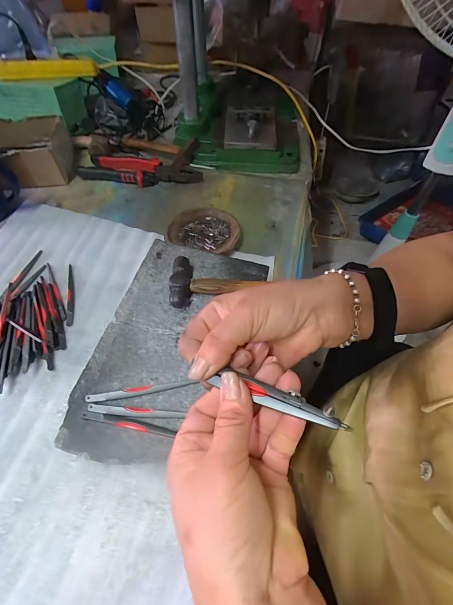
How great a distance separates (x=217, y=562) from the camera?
131 millimetres

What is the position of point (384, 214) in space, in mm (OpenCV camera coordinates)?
(670, -374, 1269)

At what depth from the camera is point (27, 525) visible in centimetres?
26.0

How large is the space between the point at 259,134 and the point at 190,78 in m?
0.166

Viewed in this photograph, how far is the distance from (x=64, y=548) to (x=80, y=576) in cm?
2.8

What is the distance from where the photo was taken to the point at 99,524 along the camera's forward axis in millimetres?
261

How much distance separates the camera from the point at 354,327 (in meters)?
0.239

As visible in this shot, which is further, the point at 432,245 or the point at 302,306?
the point at 432,245

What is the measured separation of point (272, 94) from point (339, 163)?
86.9 cm

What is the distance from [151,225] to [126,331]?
233mm

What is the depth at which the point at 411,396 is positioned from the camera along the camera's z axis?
239 millimetres

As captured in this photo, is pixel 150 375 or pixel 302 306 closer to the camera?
pixel 302 306

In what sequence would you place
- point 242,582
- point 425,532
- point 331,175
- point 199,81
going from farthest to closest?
point 331,175 → point 199,81 → point 425,532 → point 242,582

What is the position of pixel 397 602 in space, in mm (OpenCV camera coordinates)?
(130, 228, 228)

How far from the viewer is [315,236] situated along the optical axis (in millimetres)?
1255

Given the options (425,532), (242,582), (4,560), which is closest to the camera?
(242,582)

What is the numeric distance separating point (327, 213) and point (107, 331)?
122.5 centimetres

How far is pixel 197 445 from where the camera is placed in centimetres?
18.6

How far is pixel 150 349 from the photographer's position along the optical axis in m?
0.301

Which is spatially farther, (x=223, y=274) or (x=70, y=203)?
(x=70, y=203)

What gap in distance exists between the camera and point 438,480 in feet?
0.637

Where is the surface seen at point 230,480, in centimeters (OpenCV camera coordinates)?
(0.2, 8.8, 14.9)

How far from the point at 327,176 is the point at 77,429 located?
145.8 centimetres
